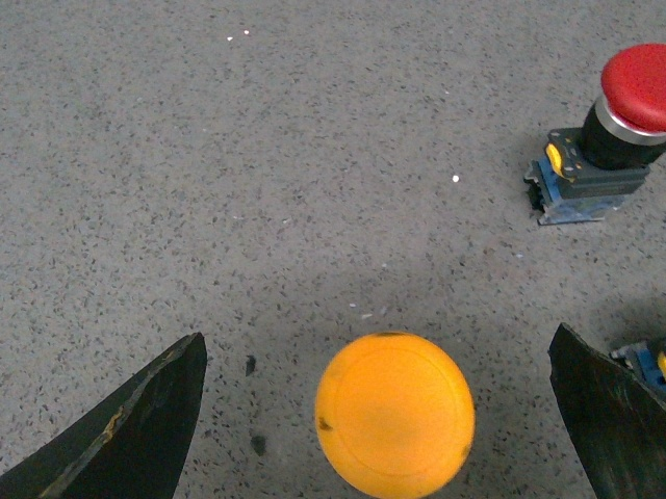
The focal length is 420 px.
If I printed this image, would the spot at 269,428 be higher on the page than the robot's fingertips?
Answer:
no
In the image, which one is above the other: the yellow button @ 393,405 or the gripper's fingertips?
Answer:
the gripper's fingertips
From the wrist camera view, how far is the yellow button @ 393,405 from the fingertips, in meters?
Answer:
0.016 meters
